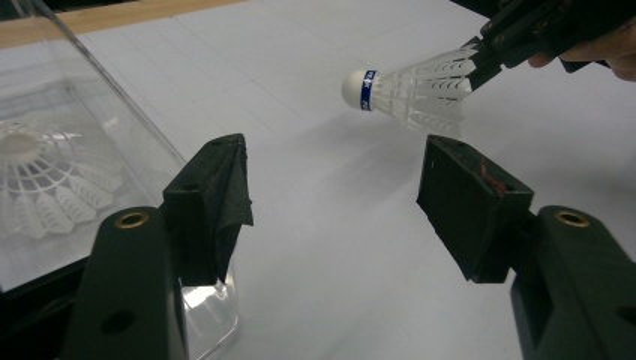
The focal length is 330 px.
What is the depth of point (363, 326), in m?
0.168
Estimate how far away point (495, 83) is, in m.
0.372
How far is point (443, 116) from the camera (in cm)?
18.4
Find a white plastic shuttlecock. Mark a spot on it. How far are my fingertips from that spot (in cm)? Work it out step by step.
Where the fingertips would meet: pixel (332, 166), depth ≈ 10.8 cm
White plastic shuttlecock: pixel (417, 93), depth ≈ 18.9 cm
Ahead = object depth - fingertip depth = 18.9 - 10.8 = 8.1 cm
Right of the fingertips ≈ 5.3 cm
Down from the fingertips ≈ -4.6 cm
Total distance = √(ahead² + right² + down²) = √(8.1² + 5.3² + (-4.6)²) = 10.7 cm
